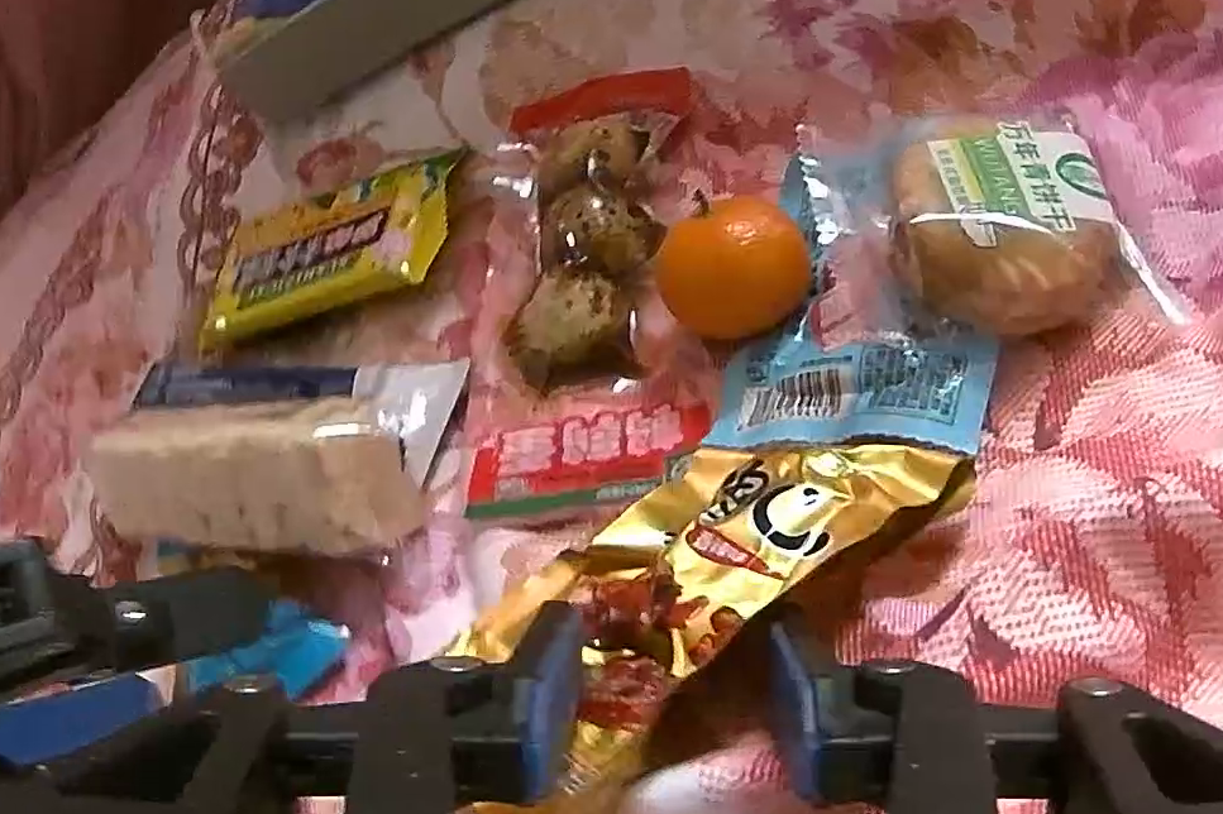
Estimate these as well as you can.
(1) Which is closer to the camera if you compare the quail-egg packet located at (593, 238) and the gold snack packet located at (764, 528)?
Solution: The gold snack packet
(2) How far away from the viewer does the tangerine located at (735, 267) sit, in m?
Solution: ~0.219 m
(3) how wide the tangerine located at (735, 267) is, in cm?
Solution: ~3.7 cm
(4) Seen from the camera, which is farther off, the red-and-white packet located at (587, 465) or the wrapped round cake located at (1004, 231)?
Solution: The red-and-white packet
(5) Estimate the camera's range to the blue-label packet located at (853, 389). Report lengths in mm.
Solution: ~199 mm
